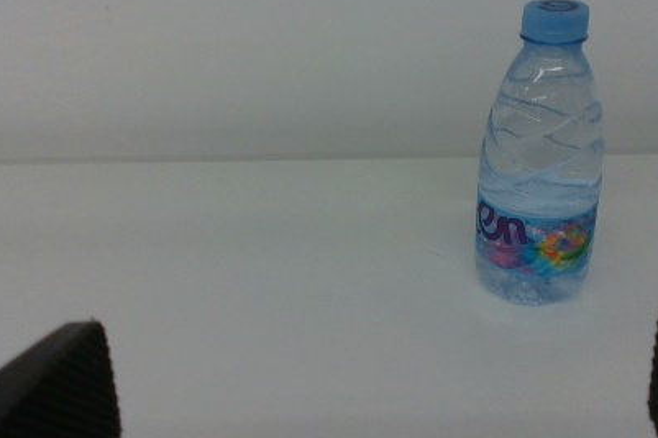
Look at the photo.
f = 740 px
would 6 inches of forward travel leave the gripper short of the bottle Yes
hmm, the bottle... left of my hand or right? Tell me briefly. right
